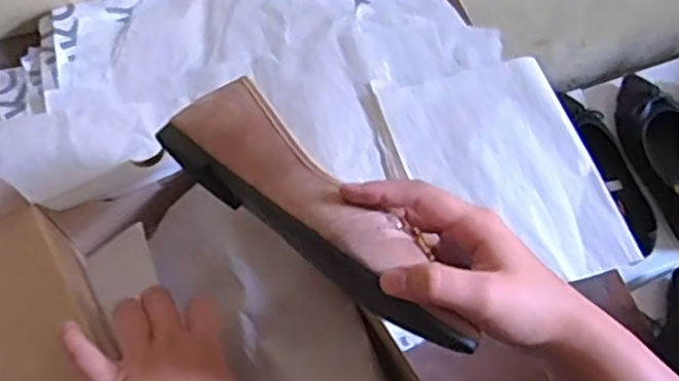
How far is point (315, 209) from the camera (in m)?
0.40
